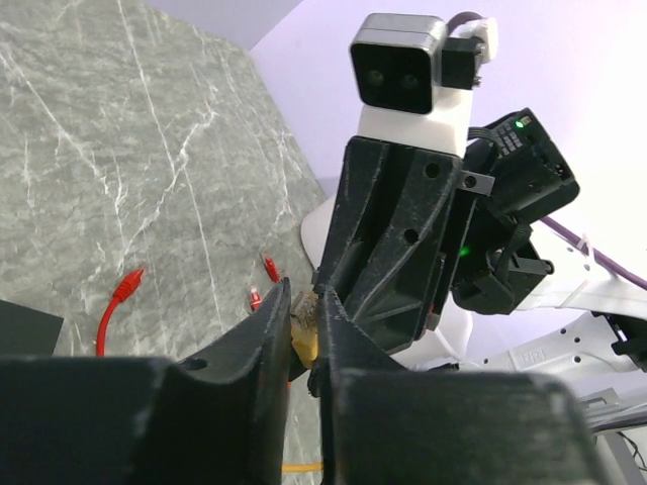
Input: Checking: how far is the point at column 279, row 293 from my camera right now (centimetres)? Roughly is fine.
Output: 13 centimetres.
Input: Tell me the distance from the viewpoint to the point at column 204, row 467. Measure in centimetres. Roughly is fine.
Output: 5 centimetres.
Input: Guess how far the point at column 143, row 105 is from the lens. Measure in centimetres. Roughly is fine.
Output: 50 centimetres.
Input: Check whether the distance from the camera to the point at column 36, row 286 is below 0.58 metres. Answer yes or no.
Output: Yes.
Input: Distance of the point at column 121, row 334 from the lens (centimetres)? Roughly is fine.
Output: 34 centimetres.
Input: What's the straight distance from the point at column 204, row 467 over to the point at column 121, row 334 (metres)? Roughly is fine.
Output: 0.33 metres.
